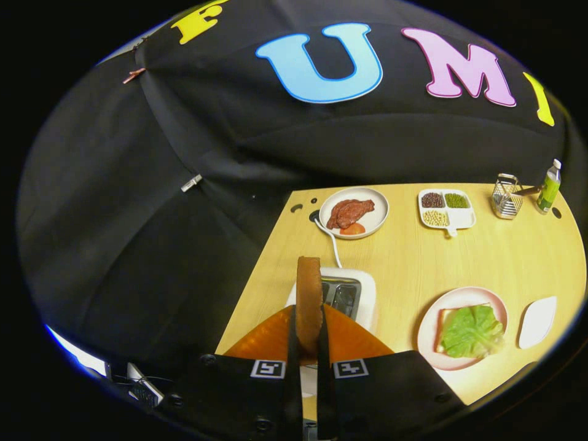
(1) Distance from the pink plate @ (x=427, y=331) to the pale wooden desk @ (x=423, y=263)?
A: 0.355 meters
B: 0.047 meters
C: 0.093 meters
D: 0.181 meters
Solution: D: 0.181 meters
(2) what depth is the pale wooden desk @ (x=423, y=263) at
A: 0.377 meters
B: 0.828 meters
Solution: A: 0.377 meters
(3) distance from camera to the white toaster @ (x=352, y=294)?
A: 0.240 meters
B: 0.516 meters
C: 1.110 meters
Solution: A: 0.240 meters
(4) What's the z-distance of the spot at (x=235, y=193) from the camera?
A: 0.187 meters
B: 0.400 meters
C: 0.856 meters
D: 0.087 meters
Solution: C: 0.856 meters
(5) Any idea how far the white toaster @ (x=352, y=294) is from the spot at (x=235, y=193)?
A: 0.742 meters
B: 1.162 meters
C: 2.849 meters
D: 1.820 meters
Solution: A: 0.742 meters
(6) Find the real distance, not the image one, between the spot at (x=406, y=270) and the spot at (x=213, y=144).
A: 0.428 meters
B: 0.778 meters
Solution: B: 0.778 meters
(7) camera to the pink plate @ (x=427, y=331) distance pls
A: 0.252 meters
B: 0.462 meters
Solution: A: 0.252 meters
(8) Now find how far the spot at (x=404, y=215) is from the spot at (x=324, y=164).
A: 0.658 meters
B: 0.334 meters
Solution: B: 0.334 meters
